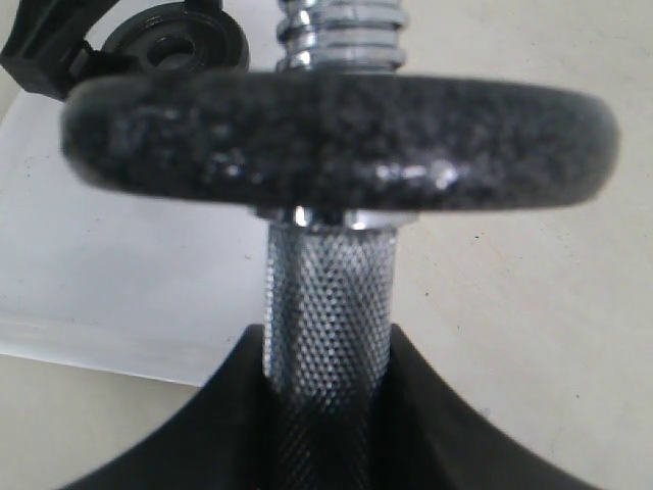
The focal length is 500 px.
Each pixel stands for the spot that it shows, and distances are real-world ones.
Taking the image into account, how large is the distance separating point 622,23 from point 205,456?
363 mm

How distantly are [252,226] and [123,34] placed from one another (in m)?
0.140

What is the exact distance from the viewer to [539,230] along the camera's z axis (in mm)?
264

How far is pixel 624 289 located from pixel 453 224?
0.086 metres

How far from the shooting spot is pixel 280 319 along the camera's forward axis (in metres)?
0.088

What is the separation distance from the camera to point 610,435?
0.703ft

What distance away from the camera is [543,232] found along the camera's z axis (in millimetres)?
263

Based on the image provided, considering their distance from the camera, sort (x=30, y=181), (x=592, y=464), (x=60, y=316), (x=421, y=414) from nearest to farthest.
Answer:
1. (x=421, y=414)
2. (x=592, y=464)
3. (x=60, y=316)
4. (x=30, y=181)

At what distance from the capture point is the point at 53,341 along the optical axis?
241 mm

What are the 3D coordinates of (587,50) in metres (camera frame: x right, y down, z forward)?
(0.160, -0.105, 0.310)

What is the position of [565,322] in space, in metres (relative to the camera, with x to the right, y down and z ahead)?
(0.113, 0.047, 0.239)

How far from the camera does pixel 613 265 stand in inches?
9.93

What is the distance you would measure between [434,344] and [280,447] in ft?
0.516

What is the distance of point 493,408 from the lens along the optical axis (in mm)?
221

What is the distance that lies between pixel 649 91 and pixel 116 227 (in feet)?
1.023

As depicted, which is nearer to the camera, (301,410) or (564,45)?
(301,410)

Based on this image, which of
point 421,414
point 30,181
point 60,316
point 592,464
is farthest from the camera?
point 30,181

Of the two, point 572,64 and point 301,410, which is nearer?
point 301,410

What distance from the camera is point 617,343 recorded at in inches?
9.19

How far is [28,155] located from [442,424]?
0.302 m

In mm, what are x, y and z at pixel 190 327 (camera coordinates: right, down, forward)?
(-64, 50, 240)

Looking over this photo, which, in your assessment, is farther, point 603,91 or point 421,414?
point 603,91

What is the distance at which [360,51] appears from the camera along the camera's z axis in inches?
3.22
